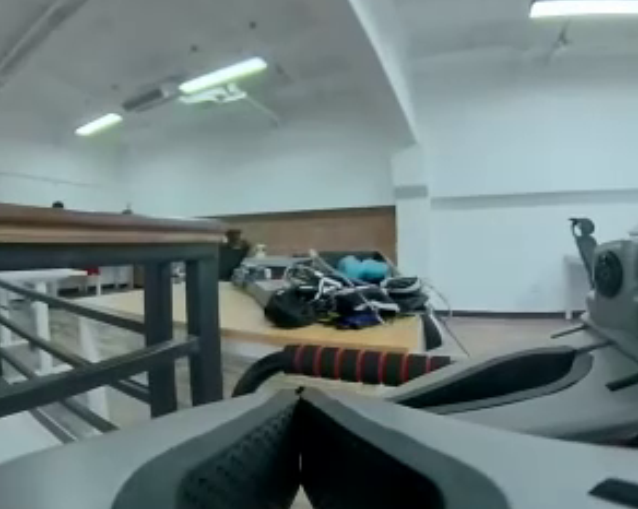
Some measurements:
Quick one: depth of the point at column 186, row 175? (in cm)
539.8
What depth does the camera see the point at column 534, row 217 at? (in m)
3.632
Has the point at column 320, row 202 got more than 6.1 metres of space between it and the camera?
no
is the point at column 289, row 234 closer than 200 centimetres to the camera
no
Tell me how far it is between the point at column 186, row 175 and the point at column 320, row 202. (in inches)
100.0
